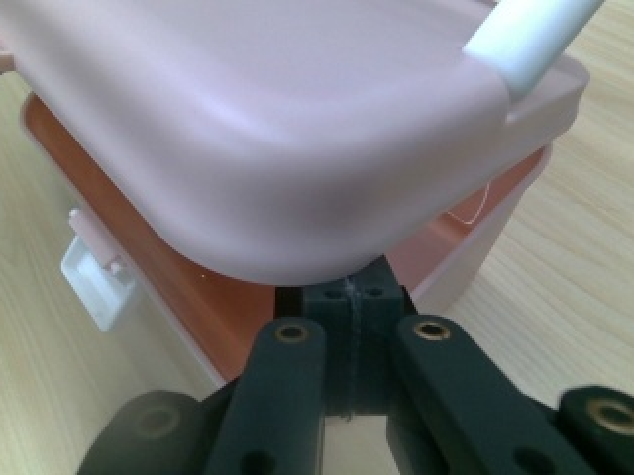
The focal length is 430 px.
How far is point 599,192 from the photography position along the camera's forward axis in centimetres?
29.0

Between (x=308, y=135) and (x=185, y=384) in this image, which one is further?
(x=185, y=384)

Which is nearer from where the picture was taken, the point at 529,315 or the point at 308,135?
the point at 308,135

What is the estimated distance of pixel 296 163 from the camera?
0.230ft

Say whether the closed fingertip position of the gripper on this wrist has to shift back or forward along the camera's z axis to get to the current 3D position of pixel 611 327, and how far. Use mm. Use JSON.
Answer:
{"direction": "forward", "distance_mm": 140}

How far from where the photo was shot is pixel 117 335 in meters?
0.286

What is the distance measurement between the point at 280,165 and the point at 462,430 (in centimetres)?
4.6

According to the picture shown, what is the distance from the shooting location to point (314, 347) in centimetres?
6.9

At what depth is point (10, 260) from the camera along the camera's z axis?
326 millimetres

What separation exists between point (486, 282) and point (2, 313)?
0.340 meters

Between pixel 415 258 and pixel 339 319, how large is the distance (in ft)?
0.683

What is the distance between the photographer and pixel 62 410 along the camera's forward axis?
267mm

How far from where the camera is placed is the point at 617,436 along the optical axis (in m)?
0.054

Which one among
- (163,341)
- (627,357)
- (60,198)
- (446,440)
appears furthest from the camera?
(60,198)

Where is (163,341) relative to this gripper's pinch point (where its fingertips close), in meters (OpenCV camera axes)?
(-0.105, 0.063, 0.168)

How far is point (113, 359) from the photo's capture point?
0.279m

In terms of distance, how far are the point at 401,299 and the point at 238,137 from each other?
0.042 meters

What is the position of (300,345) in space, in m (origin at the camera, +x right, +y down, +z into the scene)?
(-0.003, 0.017, 0.069)

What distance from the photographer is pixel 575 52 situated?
348 millimetres

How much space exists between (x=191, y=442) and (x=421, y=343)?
0.123 feet

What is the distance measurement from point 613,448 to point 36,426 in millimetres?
316

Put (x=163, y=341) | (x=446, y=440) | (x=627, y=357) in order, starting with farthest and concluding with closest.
(x=163, y=341), (x=627, y=357), (x=446, y=440)

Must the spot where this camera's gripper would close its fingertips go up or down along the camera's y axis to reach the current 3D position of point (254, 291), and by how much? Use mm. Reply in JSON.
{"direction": "down", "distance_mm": 30}

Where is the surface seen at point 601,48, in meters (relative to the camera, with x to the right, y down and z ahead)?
(0.223, -0.149, 0.347)

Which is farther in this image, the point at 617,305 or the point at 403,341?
the point at 617,305

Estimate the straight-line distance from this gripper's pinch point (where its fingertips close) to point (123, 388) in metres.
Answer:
0.221

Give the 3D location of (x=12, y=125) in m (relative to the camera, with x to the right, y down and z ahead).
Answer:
(-0.294, -0.108, 0.399)
